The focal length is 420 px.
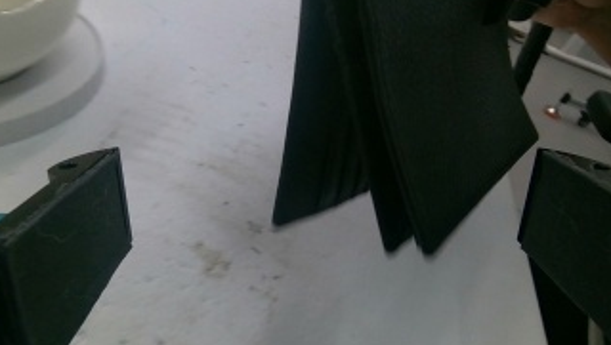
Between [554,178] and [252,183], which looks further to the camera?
[252,183]

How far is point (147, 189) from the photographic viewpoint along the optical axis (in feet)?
0.71

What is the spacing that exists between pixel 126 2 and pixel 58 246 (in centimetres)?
34.5

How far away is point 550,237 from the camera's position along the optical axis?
3.61 inches

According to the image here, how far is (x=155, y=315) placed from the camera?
173 millimetres

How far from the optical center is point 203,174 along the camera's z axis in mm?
236

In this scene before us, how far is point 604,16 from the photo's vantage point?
0.966 feet

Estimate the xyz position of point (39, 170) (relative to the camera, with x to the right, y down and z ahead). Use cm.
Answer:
(-13.6, -0.1, 20.5)

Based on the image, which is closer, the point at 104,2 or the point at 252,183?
the point at 252,183

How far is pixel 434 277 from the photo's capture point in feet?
0.77

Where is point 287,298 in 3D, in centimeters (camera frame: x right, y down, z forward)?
(-0.9, 5.9, 19.8)

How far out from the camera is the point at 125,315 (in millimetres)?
169

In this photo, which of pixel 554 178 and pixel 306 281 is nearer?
pixel 554 178

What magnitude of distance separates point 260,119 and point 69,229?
0.22 metres

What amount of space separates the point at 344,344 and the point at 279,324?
0.101ft

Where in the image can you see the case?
(417, 90)

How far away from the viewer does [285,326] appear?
18.8 centimetres

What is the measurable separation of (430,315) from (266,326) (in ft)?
0.28
